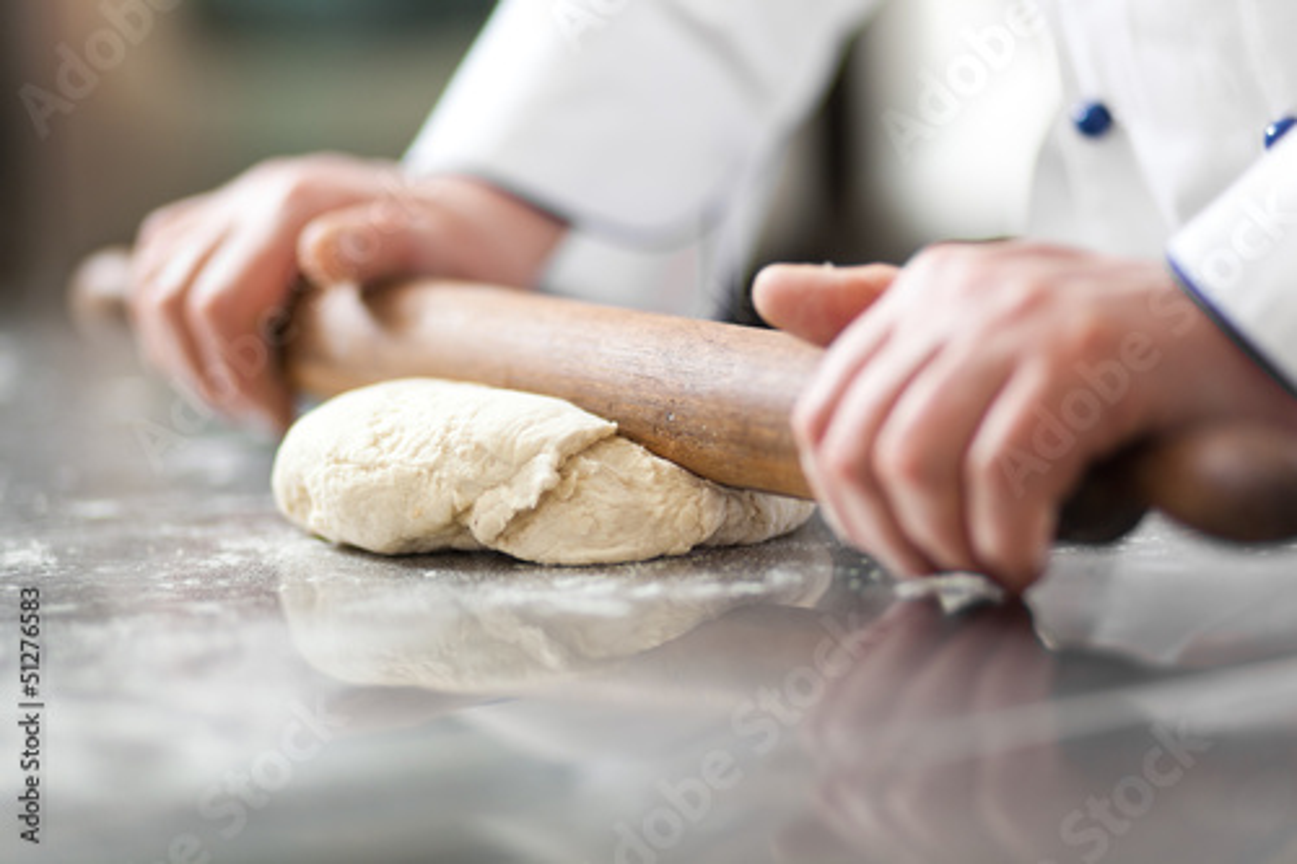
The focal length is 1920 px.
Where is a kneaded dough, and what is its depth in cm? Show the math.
Position in the image: (501, 478)
Edge pixels: (284, 452), (808, 515)
Size in pixels = sqrt((808 - 284)^2 + (515 - 452)^2) = 528 px
Real size: about 20.0 cm
Distance from the camera = focal length * real size / size in pixels = 1920 * 20.0 / 528 = 72.7 cm
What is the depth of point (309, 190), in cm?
98.2
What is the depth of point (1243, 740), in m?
0.559
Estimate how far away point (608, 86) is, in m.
1.070
